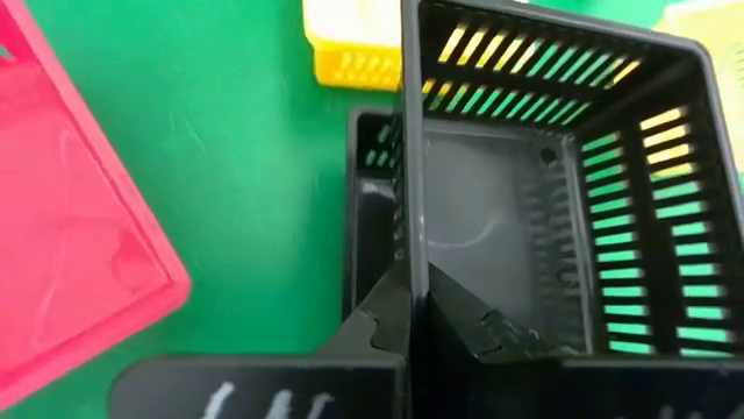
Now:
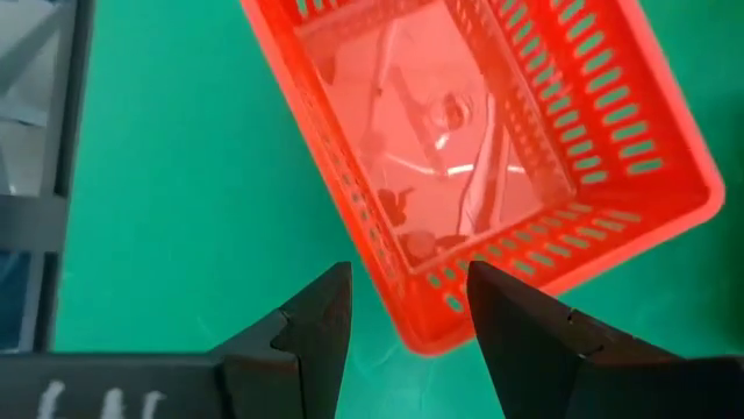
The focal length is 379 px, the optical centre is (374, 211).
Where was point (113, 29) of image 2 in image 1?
out of view
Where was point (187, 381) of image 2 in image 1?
on the gripper
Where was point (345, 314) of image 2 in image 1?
on the gripper
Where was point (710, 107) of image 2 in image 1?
[297, 190]
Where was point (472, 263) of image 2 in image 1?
on the gripper
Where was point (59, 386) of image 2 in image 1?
on the gripper
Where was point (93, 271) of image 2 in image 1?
out of view
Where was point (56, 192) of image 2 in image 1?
out of view
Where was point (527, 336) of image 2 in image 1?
on the gripper
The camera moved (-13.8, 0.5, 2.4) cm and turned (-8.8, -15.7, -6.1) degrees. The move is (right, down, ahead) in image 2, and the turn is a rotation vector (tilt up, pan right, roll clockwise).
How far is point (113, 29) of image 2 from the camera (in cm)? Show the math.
In image 1: out of view, so can't triangulate
Depth by eye ≈ 16.9 cm
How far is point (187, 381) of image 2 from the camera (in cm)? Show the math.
In image 1: it moves with the camera, so can't triangulate
Depth by eye ≈ 3.5 cm
